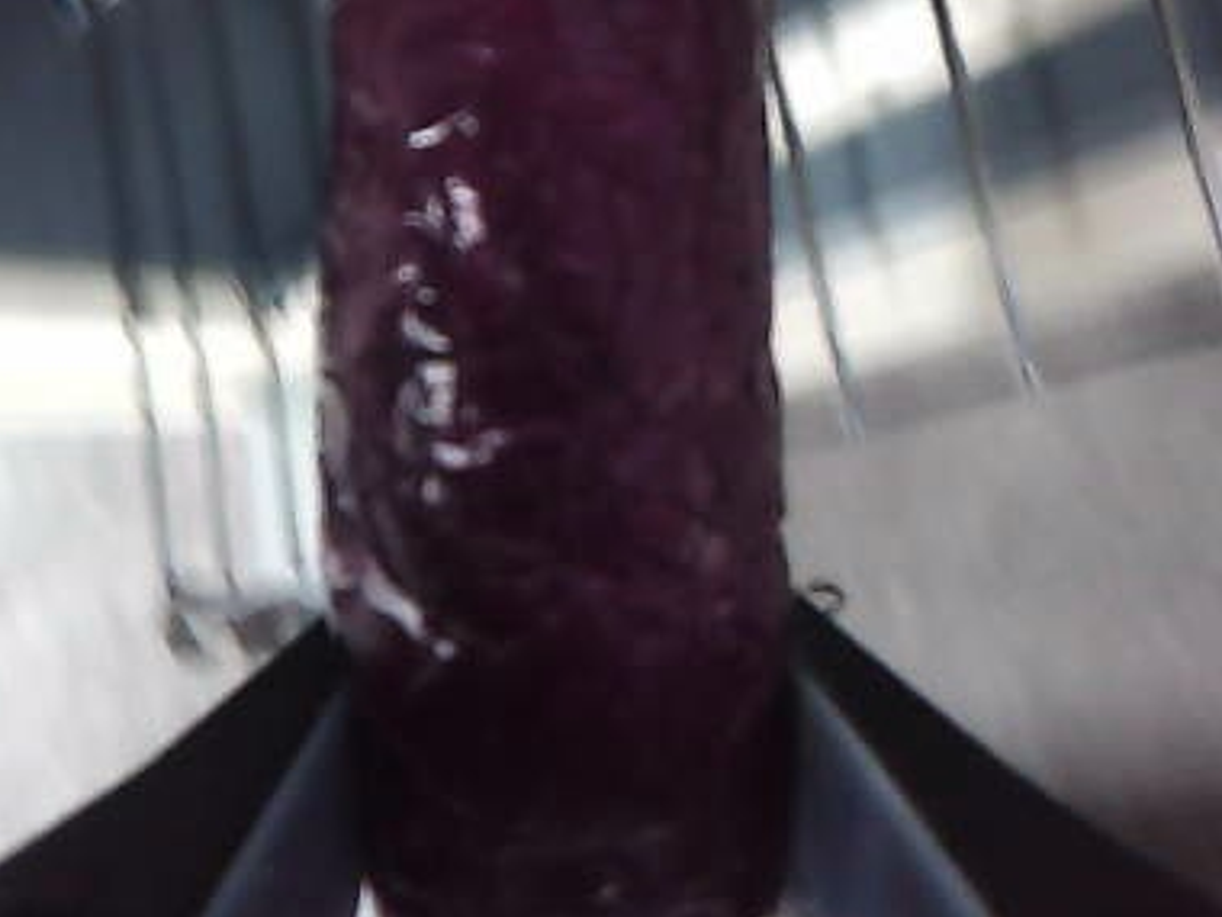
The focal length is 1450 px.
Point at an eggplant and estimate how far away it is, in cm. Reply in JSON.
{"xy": [557, 262], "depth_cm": 9.5}
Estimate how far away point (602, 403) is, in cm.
9.6
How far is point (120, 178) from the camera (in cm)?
28.9
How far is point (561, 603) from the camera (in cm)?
9.7
